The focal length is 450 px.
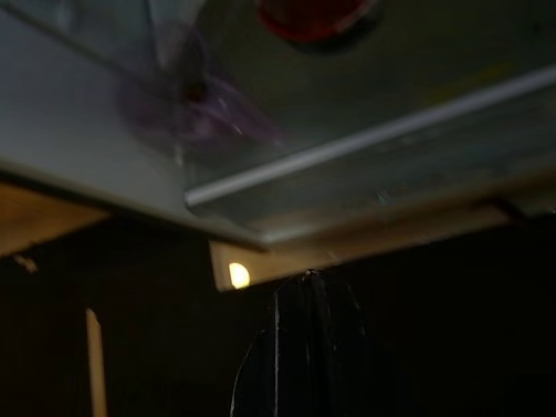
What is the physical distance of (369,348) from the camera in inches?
3.11

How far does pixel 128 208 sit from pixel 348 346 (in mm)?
376

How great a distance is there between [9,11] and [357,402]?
37.7 cm

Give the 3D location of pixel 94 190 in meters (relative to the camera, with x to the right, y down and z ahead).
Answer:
(-0.156, -0.015, 0.374)

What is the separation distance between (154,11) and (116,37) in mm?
70

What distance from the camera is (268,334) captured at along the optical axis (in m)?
0.083

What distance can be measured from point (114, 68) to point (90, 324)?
629 millimetres

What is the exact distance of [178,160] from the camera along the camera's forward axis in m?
0.491

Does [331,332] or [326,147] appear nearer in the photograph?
[331,332]

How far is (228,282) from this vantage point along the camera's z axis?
0.785 metres

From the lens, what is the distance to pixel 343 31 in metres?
0.395

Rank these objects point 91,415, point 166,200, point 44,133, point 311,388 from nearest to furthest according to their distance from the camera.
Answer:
point 311,388 < point 44,133 < point 166,200 < point 91,415

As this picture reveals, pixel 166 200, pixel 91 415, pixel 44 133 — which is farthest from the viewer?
pixel 91 415

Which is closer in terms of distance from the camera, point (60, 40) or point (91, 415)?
point (60, 40)

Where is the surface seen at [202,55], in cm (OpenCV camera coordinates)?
(-6.6, -13.3, 38.7)

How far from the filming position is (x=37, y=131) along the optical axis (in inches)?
12.86

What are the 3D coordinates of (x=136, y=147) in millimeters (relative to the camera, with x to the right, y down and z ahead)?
(-138, -59, 433)

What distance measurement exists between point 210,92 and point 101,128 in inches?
4.15

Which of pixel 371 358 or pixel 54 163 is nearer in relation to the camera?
pixel 371 358

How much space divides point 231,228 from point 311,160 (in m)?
0.200

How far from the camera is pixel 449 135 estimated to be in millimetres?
433

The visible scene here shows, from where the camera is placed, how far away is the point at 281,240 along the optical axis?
688 millimetres

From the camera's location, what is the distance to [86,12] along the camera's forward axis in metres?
0.404
